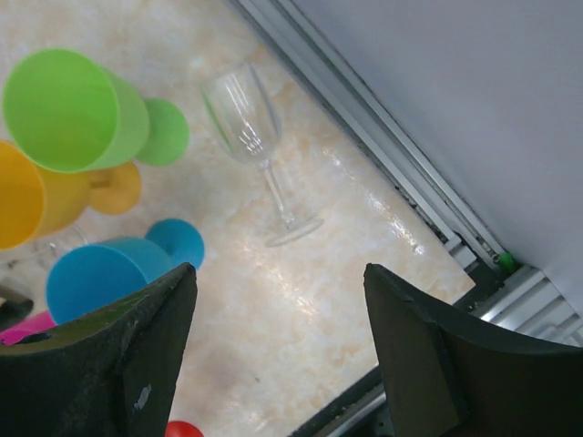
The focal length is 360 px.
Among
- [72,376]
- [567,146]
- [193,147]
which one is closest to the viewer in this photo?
[72,376]

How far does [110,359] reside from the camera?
0.248 feet

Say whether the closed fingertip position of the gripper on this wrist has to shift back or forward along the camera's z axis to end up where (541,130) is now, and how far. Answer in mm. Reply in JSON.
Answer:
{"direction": "forward", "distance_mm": 87}

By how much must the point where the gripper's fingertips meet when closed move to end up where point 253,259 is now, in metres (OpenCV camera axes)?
(-0.041, 0.025, 0.279)

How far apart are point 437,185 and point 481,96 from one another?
0.206 m

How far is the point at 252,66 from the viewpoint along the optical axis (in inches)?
15.43

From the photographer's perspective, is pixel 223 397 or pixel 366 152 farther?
pixel 223 397

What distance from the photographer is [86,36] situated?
392mm

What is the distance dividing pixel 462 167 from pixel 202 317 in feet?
1.151

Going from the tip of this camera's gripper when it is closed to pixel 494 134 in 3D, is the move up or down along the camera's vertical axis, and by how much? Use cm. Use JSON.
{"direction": "up", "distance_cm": 9.1}

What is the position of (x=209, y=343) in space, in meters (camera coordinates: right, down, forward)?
(-0.102, 0.154, 0.447)

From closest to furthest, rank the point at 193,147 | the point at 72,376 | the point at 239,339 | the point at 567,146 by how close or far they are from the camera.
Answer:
the point at 72,376, the point at 567,146, the point at 193,147, the point at 239,339

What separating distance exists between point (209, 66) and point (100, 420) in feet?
1.276

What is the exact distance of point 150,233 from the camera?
0.426 m

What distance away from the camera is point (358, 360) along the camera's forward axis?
0.445 m

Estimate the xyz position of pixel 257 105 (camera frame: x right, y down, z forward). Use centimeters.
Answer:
(-3.8, -13.0, 39.8)

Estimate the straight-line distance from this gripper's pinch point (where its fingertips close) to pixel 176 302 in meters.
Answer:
0.046

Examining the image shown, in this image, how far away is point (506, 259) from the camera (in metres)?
0.465

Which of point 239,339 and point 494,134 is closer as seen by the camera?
point 494,134

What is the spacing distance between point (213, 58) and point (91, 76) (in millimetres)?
153

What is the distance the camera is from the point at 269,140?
404mm

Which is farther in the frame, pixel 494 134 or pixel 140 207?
pixel 140 207

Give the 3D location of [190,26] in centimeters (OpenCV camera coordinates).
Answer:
(-11.0, -21.3, 38.7)

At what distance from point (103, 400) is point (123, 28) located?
42.9 cm

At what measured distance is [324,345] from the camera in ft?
1.454

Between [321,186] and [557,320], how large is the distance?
33.2 cm

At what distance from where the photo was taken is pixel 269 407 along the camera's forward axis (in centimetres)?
45.9
